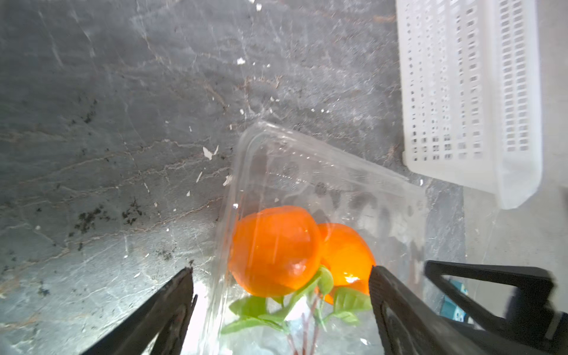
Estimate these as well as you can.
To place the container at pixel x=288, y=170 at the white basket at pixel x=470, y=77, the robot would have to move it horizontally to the right in the image.
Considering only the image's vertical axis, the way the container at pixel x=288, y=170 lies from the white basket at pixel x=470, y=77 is down.
